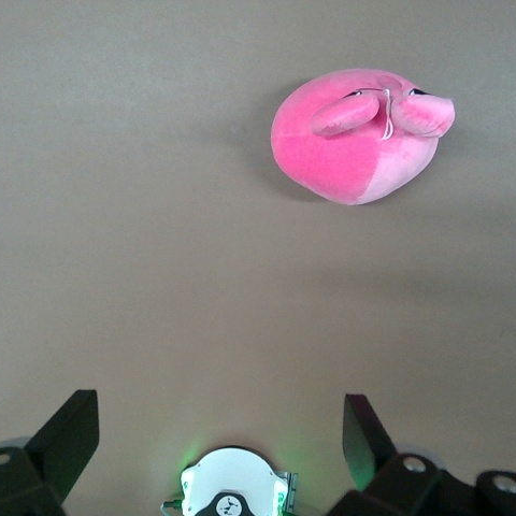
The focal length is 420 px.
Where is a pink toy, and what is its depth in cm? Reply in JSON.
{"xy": [357, 146], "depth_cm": 40.2}
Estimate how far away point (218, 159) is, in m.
0.555
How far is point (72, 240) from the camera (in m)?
0.611
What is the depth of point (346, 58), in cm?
50.3
